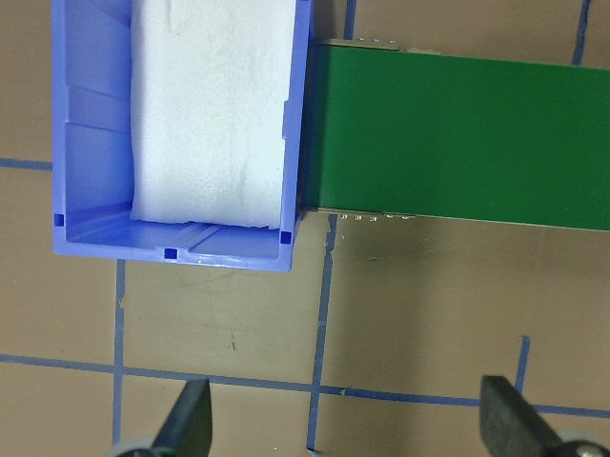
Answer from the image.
Check: the blue bin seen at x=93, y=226 lies to the left of the end effector? -> Yes.
How far is the blue bin in front of your fingers, counting only the gripper's forward direction? Report lengths in cm. -> Roughly 25.1 cm.
Is the blue bin higher or lower than the gripper's aim point in the wrist camera, and by what distance? Report lengths in cm. -> 3.3 cm up.
